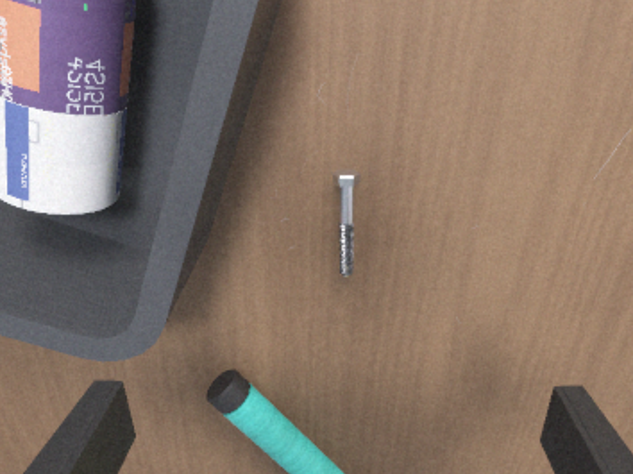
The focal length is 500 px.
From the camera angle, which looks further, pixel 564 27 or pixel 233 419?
pixel 233 419

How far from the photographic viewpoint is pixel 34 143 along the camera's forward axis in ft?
0.418

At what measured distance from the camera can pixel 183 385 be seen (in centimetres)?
21.0

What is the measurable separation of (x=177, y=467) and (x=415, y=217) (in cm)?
16.5

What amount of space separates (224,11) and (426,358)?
15.0 centimetres

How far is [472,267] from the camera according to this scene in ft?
0.588

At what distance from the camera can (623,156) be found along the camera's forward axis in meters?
0.159

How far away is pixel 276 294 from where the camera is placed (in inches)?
7.39

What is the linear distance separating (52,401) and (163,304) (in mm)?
126

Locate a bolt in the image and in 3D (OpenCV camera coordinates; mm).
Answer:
(346, 217), at (10, -6, 165)

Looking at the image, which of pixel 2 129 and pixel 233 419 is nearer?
pixel 2 129

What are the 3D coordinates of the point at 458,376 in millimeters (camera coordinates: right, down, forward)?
(59, 58, 203)

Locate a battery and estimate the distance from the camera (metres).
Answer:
(54,72), 0.120 metres

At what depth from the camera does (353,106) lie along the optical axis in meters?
0.155

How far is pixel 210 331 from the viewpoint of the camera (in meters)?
0.197

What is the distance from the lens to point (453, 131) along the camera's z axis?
157 mm

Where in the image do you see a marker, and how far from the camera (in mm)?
(279, 439), 203 mm

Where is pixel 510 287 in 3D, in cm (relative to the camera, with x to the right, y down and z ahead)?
(7.2, 1.9, 18.2)

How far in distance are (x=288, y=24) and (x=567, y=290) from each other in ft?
0.441
